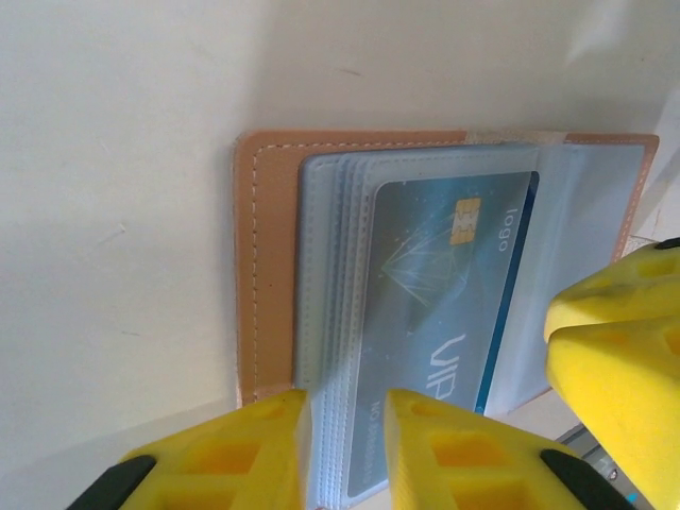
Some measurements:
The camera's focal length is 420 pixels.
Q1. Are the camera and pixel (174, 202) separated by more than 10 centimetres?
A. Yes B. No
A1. B. No

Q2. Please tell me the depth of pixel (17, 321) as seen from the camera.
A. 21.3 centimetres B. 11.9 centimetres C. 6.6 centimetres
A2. C. 6.6 centimetres

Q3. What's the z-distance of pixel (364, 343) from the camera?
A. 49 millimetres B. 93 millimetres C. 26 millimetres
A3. B. 93 millimetres

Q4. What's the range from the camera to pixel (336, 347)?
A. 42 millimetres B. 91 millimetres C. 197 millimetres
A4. B. 91 millimetres

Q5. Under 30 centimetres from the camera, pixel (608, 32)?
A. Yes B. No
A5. A. Yes

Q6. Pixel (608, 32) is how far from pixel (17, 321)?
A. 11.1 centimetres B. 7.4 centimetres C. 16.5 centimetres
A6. C. 16.5 centimetres

